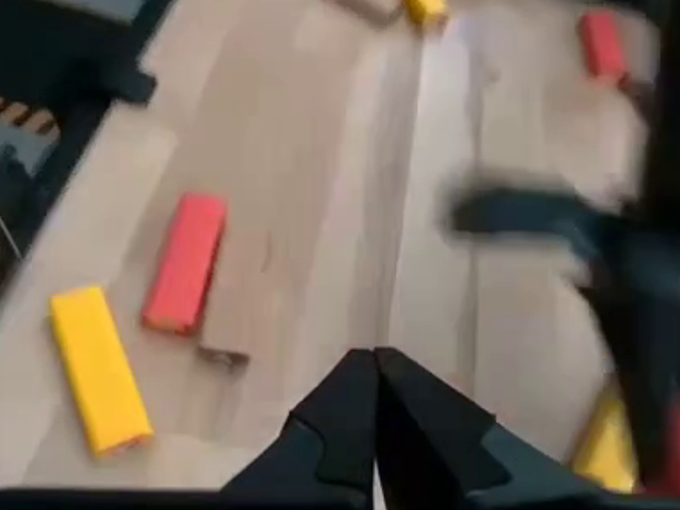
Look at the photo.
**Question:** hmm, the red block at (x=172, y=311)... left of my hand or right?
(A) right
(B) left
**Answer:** (B) left

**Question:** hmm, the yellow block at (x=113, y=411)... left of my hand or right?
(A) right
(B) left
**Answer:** (B) left

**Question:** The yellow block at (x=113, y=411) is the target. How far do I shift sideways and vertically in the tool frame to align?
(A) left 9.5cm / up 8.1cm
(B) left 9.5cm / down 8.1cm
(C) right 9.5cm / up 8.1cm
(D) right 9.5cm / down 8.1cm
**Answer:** (B) left 9.5cm / down 8.1cm

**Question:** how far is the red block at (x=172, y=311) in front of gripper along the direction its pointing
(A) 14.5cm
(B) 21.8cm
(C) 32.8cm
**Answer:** (A) 14.5cm

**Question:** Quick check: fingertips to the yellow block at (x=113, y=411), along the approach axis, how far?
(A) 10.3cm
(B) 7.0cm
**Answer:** (A) 10.3cm

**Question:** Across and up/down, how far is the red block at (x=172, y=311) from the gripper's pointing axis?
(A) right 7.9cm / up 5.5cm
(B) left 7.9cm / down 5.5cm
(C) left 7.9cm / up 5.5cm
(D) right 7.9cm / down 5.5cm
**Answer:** (B) left 7.9cm / down 5.5cm

